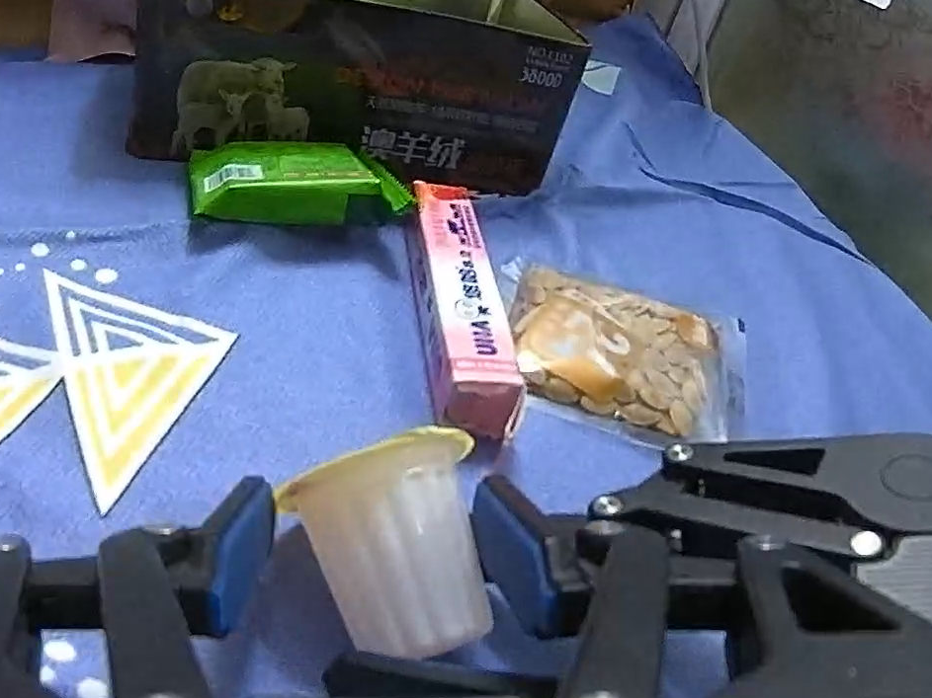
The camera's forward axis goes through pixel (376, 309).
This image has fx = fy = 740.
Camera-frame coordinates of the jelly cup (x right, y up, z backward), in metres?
(0.001, -0.046, -0.139)
